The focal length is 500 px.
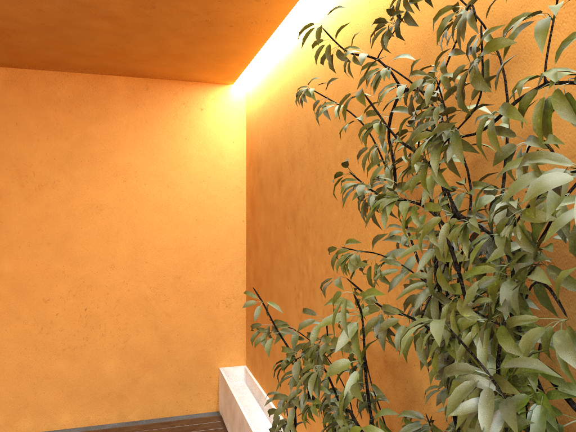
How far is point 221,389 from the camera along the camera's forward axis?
4470mm

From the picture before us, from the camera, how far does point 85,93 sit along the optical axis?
4217 millimetres

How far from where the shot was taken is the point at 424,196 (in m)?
1.32

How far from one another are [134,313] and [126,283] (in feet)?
0.91

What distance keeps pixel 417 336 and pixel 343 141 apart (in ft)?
4.45

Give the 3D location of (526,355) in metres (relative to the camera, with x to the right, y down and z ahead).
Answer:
(0.37, 0.22, 0.77)

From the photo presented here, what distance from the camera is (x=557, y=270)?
0.88 m

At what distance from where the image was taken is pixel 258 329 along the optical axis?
1.87m

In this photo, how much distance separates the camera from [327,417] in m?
1.52

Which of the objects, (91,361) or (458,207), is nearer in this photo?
(458,207)

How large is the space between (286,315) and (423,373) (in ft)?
5.60

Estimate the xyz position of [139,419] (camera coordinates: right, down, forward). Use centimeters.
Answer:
(-130, 179, 438)

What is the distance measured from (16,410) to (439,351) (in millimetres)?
4171

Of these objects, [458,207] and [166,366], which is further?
[166,366]

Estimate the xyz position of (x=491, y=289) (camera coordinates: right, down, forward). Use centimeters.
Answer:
(41, 15, 99)

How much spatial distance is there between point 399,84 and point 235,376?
12.0ft

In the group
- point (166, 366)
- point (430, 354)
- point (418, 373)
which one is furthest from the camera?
point (166, 366)

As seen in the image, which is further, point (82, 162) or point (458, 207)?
point (82, 162)

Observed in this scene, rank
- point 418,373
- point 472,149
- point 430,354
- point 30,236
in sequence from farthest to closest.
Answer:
1. point 30,236
2. point 418,373
3. point 472,149
4. point 430,354

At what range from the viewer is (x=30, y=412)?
13.5 feet

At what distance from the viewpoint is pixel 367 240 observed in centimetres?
221

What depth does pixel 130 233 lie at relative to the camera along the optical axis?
4337 mm

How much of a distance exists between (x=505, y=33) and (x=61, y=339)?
4.23m
